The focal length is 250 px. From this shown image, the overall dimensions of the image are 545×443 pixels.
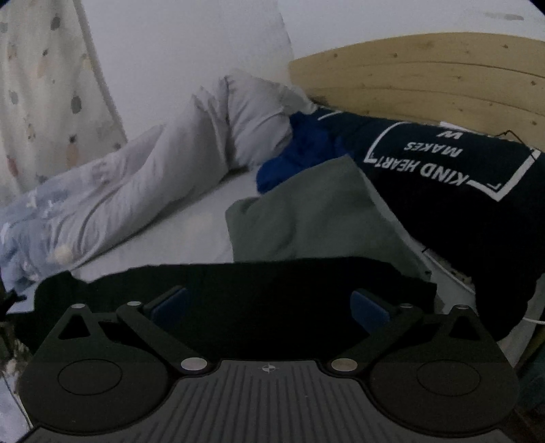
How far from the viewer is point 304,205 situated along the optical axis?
38.8cm

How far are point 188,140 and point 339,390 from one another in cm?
82.1

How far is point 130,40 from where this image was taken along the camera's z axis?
2.966 ft

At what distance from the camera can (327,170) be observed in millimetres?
409

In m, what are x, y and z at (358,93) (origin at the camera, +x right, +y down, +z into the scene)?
(0.367, -0.545, 0.919)

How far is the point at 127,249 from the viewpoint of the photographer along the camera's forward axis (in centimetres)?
66.7

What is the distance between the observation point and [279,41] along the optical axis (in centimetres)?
120.2

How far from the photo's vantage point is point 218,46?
110.5 cm

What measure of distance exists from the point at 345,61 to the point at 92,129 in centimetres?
124.2

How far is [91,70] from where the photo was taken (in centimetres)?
87.8

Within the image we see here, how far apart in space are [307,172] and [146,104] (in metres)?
1.099

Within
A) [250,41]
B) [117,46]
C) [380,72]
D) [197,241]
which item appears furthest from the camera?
[250,41]

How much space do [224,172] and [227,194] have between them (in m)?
0.130

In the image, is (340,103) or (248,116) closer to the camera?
(248,116)

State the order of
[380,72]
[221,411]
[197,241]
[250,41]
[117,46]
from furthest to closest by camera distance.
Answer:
[250,41] > [117,46] > [380,72] > [197,241] > [221,411]

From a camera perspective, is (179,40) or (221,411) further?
(179,40)

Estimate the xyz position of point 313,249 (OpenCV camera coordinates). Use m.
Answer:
(0.060, 0.033, 0.350)

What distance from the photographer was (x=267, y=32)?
3.797ft

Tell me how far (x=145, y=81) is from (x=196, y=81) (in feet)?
0.877

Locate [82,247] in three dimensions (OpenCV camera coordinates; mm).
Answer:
(-591, 70, 649)

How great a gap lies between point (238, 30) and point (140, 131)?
0.764 meters

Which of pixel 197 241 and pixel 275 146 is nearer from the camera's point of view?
pixel 197 241

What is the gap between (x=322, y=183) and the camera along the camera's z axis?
39.8cm
